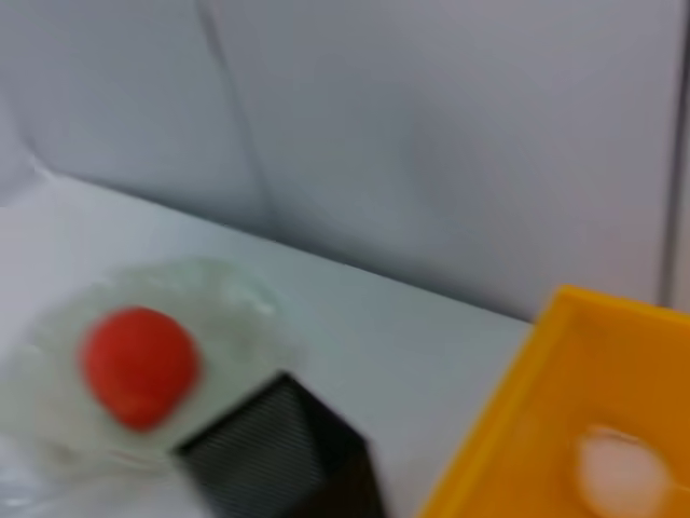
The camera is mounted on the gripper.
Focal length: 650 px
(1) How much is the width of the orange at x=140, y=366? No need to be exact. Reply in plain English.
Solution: The orange at x=140, y=366: about 8 centimeters.
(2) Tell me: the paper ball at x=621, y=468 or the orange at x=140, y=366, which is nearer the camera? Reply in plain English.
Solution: The paper ball, it seems.
